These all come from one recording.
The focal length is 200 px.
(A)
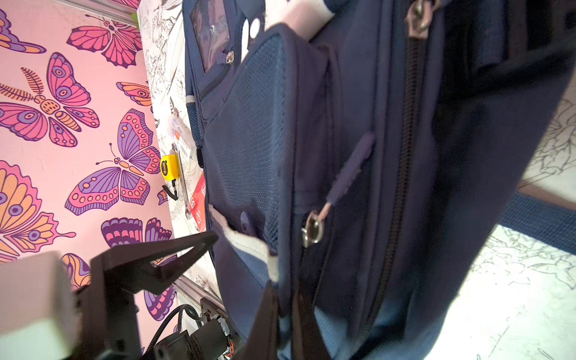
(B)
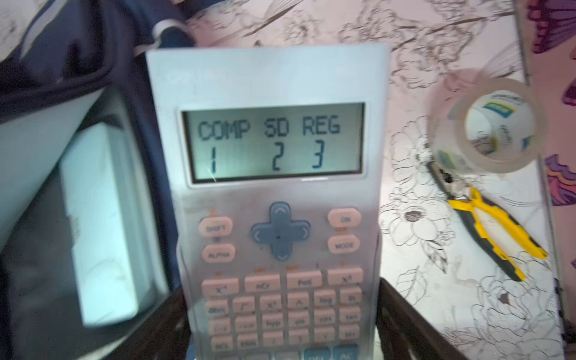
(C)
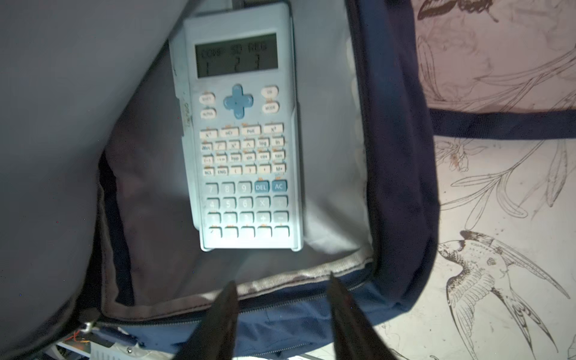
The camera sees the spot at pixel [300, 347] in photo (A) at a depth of 6.1 cm.
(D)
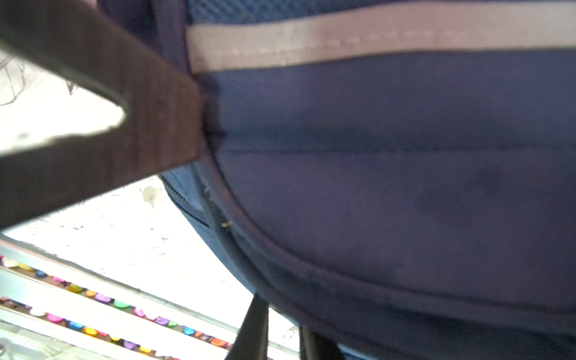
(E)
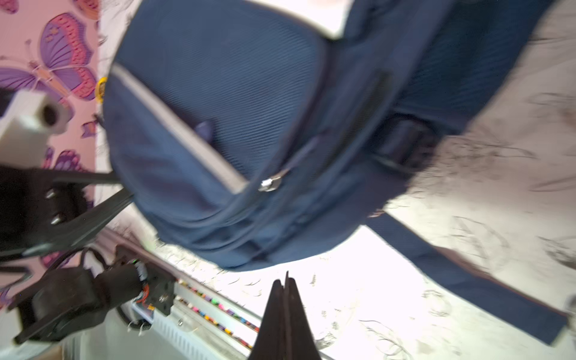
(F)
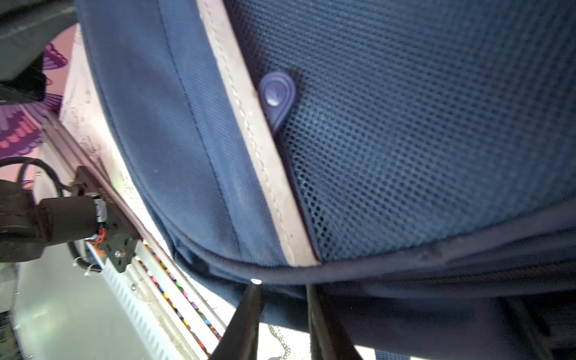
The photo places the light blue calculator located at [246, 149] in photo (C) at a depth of 14.4 cm.
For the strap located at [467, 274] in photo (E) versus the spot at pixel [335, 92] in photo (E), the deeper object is the strap located at [467, 274] in photo (E).
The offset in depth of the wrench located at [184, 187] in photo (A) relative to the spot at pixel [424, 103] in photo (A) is 41.3 cm.
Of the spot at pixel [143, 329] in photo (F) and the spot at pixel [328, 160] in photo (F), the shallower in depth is the spot at pixel [328, 160] in photo (F).
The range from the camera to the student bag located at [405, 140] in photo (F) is 5.5 cm.
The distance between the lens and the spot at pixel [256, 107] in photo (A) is 9.6 cm.
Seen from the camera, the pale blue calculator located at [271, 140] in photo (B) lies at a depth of 6.6 cm.
